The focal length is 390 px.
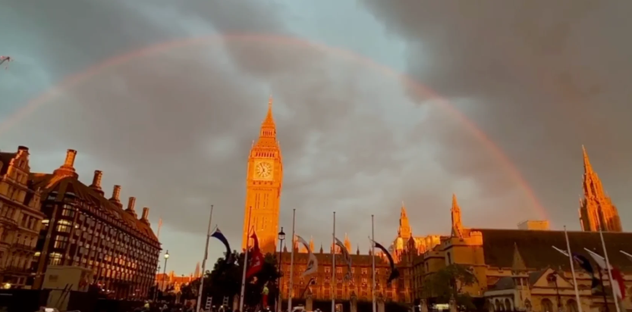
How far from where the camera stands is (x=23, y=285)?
207ft

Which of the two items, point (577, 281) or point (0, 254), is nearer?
point (0, 254)

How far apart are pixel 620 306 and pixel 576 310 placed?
7364mm

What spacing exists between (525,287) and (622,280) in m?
28.3

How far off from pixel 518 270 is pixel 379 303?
85.2 ft

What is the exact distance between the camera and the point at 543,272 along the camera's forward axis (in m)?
68.1

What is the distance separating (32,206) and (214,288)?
123 ft

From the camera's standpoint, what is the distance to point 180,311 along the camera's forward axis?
101ft

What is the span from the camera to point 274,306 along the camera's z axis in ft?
193

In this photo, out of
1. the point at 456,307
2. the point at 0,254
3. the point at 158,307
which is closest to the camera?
the point at 158,307

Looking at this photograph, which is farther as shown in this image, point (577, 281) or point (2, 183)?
point (577, 281)

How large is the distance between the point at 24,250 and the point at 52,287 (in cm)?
5243

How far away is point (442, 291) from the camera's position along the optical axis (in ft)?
230

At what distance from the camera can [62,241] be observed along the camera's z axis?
7516 cm

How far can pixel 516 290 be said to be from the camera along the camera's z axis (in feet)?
213

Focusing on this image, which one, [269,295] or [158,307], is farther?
[269,295]

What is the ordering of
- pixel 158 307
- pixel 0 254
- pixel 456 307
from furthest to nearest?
pixel 456 307 > pixel 0 254 > pixel 158 307

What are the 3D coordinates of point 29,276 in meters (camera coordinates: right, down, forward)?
(-48.83, 20.49, 64.57)

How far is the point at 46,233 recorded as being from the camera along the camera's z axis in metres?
73.7

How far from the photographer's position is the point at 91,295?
18167 mm

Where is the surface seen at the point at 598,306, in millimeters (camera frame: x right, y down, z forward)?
(50373, 27049, 69949)

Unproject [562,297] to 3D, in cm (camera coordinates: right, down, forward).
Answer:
(4163, 2409, 6618)

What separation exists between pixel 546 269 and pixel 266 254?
51.4m
